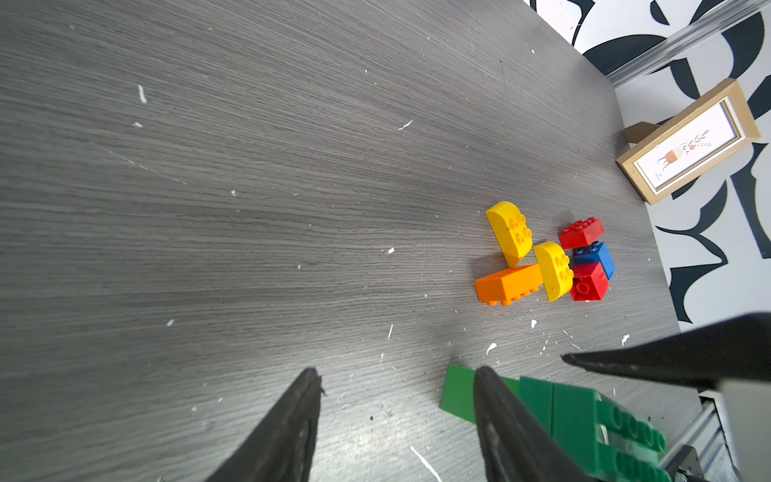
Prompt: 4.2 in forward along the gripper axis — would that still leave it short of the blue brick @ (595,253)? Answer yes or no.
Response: Yes.

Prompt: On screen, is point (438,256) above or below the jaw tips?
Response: Above.

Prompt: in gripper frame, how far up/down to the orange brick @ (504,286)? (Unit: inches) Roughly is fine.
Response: 2 in down.

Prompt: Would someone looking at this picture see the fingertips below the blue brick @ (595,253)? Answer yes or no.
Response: Yes.

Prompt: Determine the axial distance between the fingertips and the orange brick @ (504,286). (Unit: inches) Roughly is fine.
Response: 5 in.

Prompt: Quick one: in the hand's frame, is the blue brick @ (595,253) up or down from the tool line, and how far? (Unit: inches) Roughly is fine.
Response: 4 in down.

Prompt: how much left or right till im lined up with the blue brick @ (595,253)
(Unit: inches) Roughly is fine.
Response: 11 in right.

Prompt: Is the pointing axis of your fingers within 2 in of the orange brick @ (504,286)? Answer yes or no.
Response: No.

